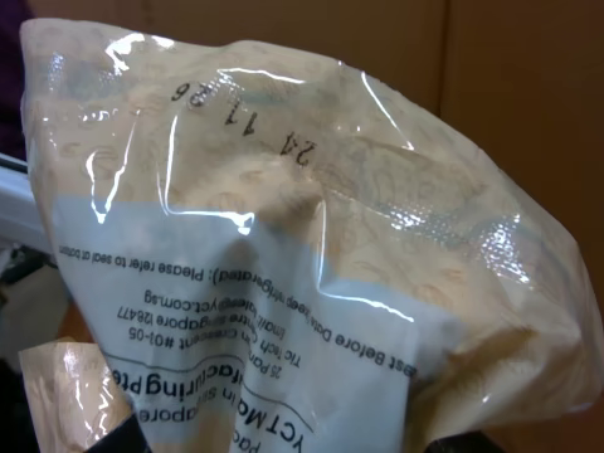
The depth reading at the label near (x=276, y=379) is 0.07 m.
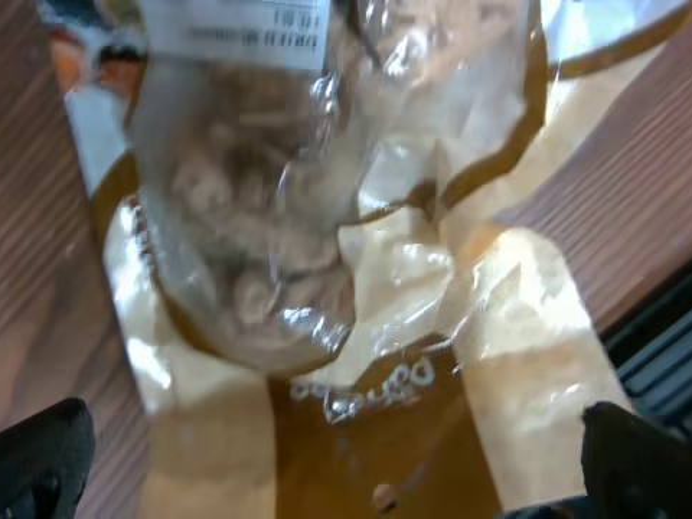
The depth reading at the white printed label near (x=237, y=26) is 0.09 m.
